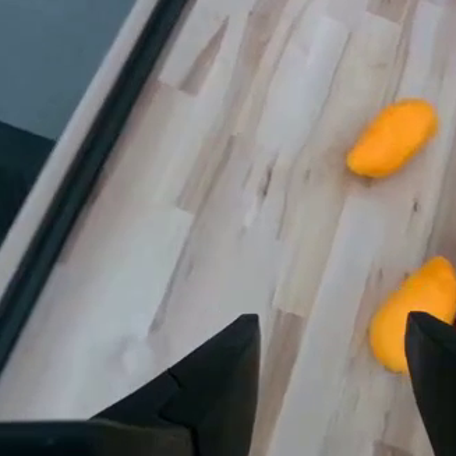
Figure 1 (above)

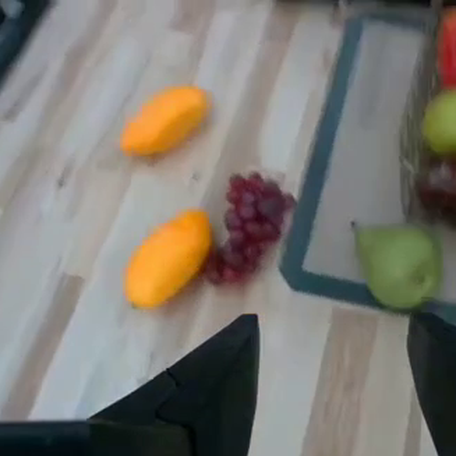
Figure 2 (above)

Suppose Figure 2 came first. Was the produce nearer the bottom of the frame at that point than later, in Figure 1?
Yes.

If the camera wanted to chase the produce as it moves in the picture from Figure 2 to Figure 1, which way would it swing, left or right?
Right.

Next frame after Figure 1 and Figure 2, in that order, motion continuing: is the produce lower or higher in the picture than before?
Lower.

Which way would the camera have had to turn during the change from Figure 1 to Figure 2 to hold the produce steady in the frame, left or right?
Left.

